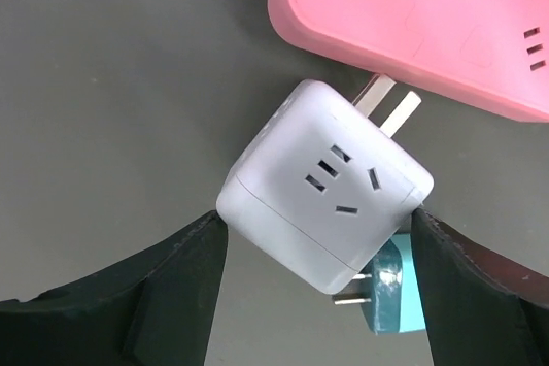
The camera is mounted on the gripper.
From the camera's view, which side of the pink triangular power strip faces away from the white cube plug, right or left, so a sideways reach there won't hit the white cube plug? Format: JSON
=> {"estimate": "right"}
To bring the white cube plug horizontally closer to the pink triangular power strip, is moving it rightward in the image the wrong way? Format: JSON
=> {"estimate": "no"}
